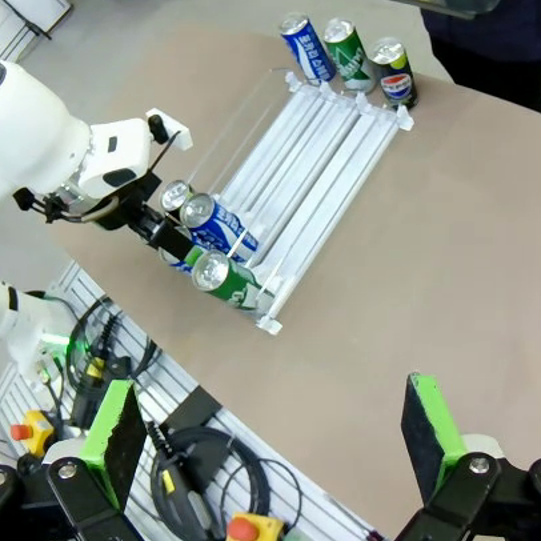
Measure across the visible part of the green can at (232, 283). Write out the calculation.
Actual size: about 5.0 cm
Edges: (224, 301), (242, 265)
Apparent size = sqrt((242 - 224)^2 + (301 - 265)^2) = 40 px
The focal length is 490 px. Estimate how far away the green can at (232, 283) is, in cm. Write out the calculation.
Distance = focal length * actual size / apparent size = 490 * 5.0 / 40 = 61.2 cm
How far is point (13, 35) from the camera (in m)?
3.632
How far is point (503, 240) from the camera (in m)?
0.582
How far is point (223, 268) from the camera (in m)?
0.574
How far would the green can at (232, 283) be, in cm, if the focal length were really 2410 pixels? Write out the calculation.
Distance = focal length * actual size / apparent size = 2410 * 5.0 / 40 = 301.2 cm
